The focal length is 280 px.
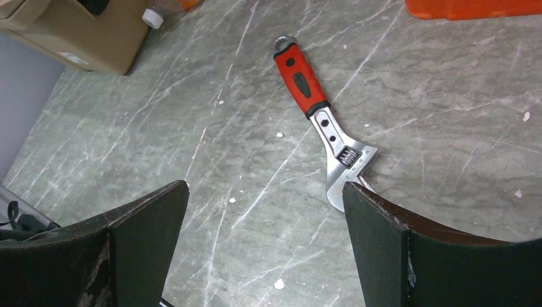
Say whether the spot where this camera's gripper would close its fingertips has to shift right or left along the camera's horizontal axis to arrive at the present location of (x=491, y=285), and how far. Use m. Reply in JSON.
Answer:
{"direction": "right", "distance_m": 0.047}

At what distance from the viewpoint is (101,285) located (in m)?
0.076

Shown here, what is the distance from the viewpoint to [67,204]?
0.467 meters

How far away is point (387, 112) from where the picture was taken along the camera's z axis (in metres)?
0.283

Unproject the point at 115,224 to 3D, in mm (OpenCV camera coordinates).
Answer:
(-49, 22, 85)

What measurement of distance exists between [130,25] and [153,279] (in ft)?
1.687

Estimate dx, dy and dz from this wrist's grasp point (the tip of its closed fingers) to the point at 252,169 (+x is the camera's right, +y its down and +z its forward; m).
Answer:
(-0.023, 0.002, 0.180)

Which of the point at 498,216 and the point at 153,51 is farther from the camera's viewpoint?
the point at 153,51

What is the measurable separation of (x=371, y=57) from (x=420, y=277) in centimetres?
28.6

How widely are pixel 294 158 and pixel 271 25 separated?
8.29 inches

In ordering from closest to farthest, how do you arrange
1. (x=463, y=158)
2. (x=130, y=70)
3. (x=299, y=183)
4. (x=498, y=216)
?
1. (x=498, y=216)
2. (x=463, y=158)
3. (x=299, y=183)
4. (x=130, y=70)

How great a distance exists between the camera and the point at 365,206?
11.2 centimetres

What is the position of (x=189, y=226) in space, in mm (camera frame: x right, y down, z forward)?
(-107, 91, 342)

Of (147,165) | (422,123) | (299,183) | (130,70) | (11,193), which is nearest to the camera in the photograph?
(422,123)

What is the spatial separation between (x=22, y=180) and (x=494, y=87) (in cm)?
78.8

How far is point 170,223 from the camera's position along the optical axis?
0.126m

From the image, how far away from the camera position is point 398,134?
27.0 cm

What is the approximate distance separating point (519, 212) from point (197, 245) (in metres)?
0.311

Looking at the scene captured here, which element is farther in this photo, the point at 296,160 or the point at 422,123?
the point at 296,160

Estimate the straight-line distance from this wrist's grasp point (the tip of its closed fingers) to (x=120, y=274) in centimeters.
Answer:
7.9

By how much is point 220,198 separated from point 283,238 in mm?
96

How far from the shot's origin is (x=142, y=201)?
110mm

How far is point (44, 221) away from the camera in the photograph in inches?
18.69

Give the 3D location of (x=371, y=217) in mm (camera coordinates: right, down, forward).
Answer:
(37, 25, 107)

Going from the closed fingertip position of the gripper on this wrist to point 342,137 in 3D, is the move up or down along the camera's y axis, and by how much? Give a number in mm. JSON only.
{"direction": "up", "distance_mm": 34}

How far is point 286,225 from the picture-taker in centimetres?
28.8

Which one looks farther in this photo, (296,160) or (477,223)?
(296,160)
